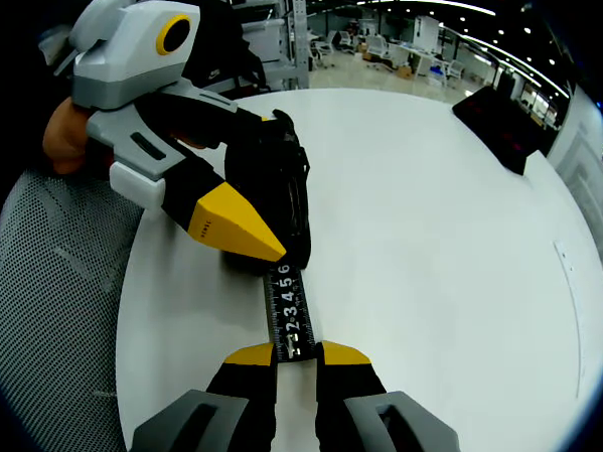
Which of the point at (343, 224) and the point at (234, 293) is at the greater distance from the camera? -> point at (343, 224)
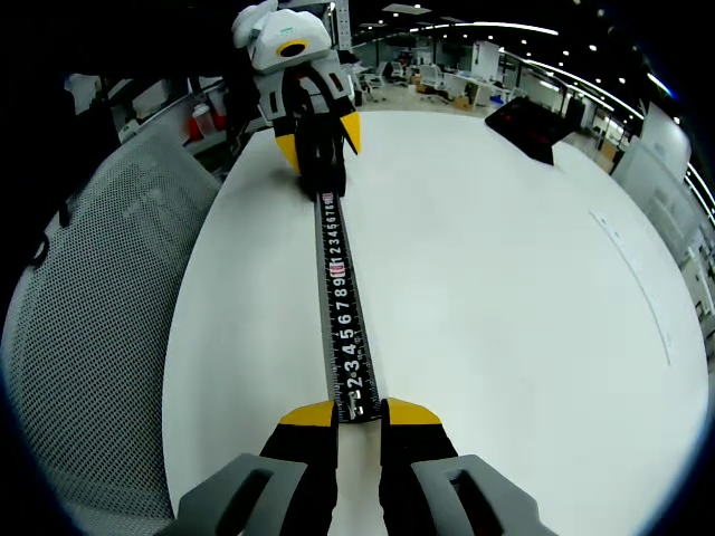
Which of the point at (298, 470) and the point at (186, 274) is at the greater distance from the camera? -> point at (186, 274)
